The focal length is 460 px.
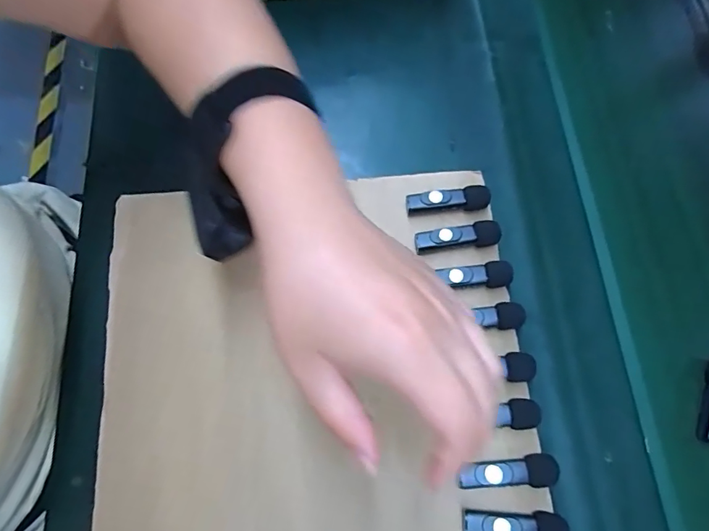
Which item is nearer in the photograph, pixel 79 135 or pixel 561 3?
pixel 561 3

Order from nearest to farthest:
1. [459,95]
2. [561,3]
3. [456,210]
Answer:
[456,210] < [459,95] < [561,3]

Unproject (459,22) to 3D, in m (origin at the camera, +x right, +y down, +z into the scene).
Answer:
(0.099, -0.230, 0.434)

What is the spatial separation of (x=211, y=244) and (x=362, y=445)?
136 mm

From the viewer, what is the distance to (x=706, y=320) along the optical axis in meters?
0.359

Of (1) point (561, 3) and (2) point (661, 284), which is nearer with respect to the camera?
(2) point (661, 284)

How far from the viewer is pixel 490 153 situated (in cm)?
38.3

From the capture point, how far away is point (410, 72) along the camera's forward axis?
16.22 inches

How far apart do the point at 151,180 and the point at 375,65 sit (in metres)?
0.219

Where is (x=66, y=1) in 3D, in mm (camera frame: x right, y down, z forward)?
(-155, -142, 246)

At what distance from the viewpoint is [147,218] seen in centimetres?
36.8

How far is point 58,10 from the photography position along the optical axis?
0.252 metres

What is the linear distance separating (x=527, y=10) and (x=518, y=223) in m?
0.225

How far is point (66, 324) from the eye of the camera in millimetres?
341

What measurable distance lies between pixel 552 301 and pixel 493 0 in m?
0.296

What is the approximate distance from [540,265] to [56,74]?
4.564 ft

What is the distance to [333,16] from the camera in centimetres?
43.3

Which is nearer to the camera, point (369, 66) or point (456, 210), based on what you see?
point (456, 210)

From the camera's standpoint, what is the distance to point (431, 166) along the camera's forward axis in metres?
0.382

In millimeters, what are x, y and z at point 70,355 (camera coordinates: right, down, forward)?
(-207, 66, 335)

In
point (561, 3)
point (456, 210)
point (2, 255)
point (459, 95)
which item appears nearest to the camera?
point (2, 255)

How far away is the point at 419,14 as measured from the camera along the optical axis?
17.32 inches

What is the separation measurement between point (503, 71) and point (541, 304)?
0.706ft
